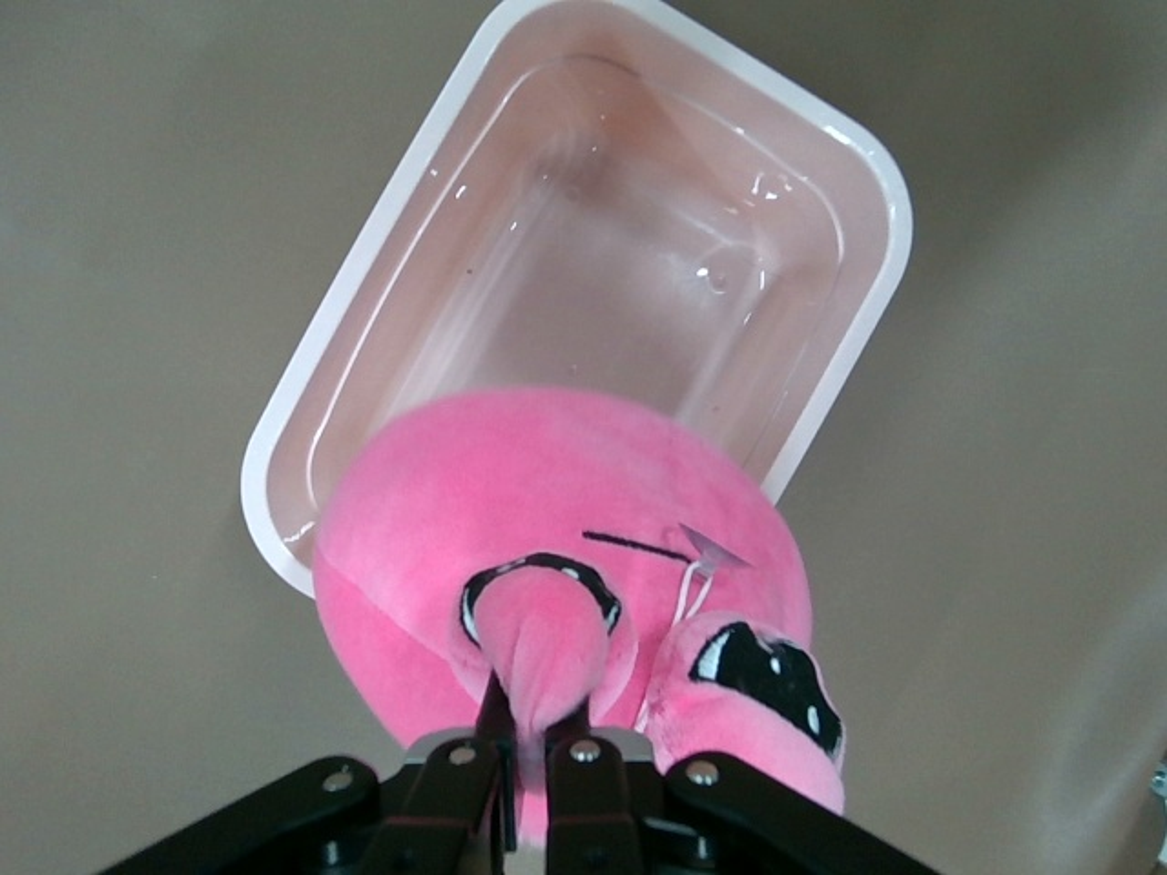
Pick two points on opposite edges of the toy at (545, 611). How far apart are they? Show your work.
Real span: about 16.2 cm
Endpoints: (326, 633), (807, 586)
Span in pixels = sqrt((807 - 326)^2 + (633 - 586)^2) = 483 px
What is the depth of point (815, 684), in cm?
18.7
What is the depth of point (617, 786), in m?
0.107
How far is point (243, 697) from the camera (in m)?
0.480
